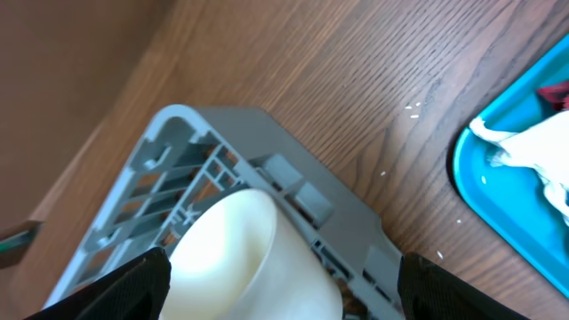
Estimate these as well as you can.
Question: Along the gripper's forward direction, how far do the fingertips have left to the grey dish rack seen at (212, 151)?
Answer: Around 18.9 cm

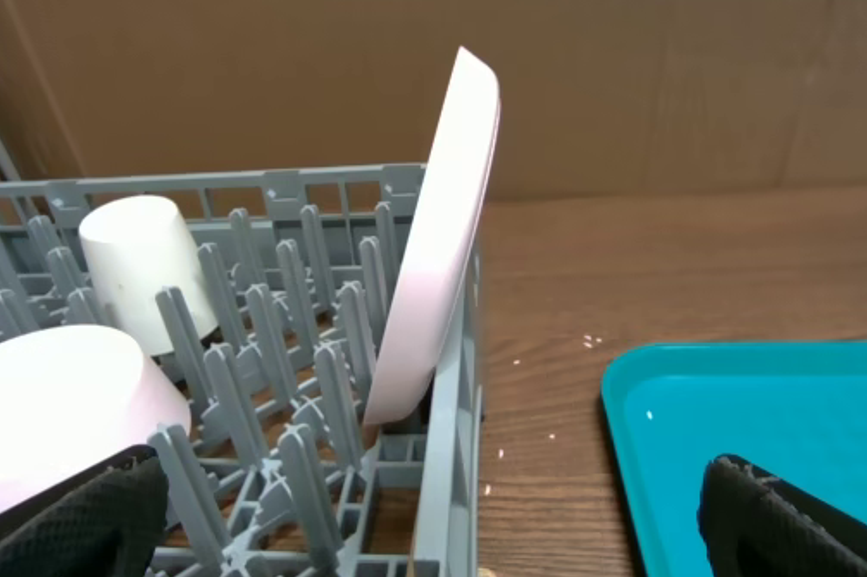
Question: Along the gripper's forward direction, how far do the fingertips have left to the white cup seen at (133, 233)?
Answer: Around 24.3 cm

